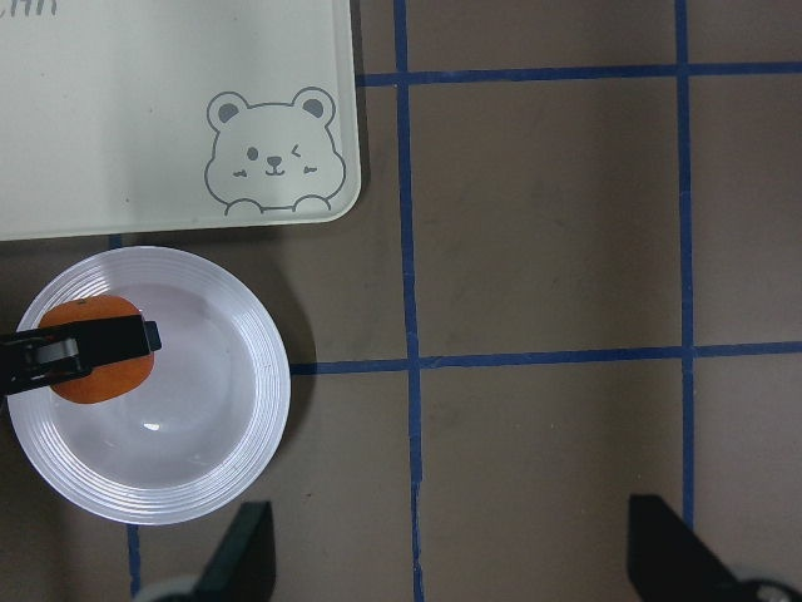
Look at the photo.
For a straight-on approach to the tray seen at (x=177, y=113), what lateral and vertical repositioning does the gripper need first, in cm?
Left by 19.8 cm, up by 18.2 cm.
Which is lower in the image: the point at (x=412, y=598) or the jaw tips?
The point at (x=412, y=598).
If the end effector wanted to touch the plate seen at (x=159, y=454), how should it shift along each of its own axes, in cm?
Left by 21.7 cm, down by 10.0 cm, forward by 31.6 cm.
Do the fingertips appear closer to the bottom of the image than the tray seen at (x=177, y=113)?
Yes.
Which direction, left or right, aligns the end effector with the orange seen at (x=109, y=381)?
Left.
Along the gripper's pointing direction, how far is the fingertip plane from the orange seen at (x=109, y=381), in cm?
About 20.9 cm.
